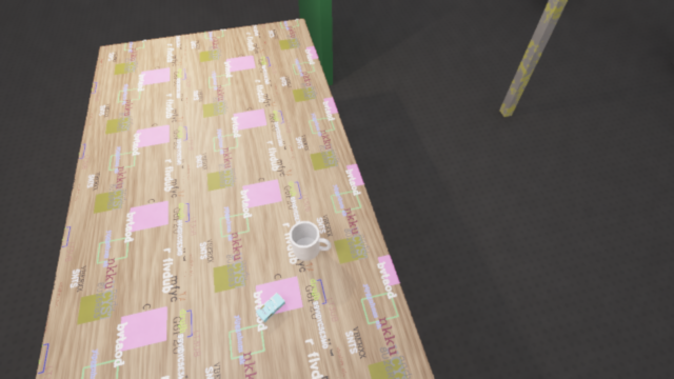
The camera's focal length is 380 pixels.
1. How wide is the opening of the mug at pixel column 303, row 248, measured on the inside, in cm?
7
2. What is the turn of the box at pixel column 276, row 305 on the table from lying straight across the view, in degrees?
45
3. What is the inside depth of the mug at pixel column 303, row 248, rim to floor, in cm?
7
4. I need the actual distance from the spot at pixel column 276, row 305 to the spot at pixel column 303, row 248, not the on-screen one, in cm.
15
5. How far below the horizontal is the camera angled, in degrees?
54
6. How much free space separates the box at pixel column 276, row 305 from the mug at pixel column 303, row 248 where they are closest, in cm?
11
